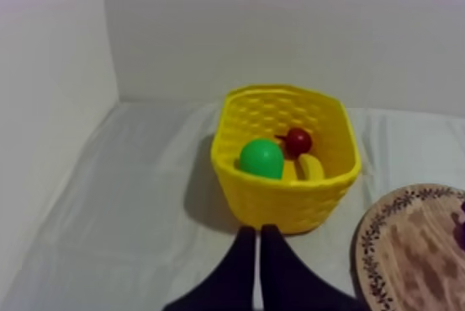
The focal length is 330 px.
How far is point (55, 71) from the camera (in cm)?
47.9
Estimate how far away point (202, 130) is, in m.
0.643
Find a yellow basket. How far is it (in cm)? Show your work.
Location: (279, 203)
Endpoints: (212, 143), (358, 176)
Size in pixels = √((358 - 212)² + (176 - 143)²) = 150 px
Actual size ≈ 18.9 cm
Distance = focal length × actual size / size in pixels = 330 × 18.9 / 150 = 41.6 cm
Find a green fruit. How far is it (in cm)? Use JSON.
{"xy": [261, 158], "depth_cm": 48.7}
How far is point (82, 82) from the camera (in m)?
0.576
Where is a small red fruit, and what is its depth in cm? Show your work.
Location: (298, 140)
Endpoints: (289, 130), (302, 153)
Size in pixels = √((302 - 289)² + (153 - 130)²) = 26 px
Actual size ≈ 4.5 cm
Distance = focal length × actual size / size in pixels = 330 × 4.5 / 26 = 57.1 cm
